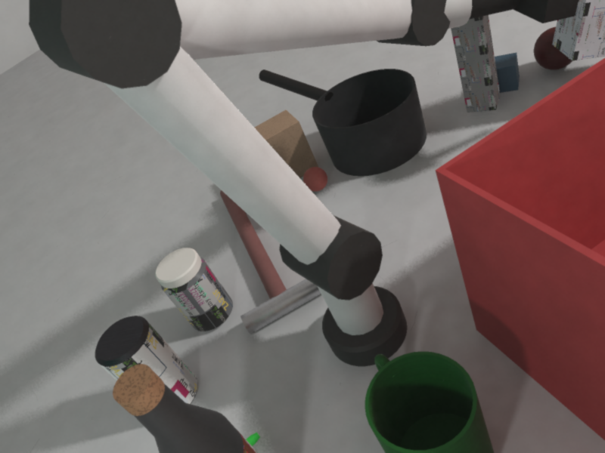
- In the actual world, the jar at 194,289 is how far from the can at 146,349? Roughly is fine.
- 112 millimetres
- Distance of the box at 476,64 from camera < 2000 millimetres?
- Yes
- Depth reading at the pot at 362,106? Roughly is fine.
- 927 millimetres
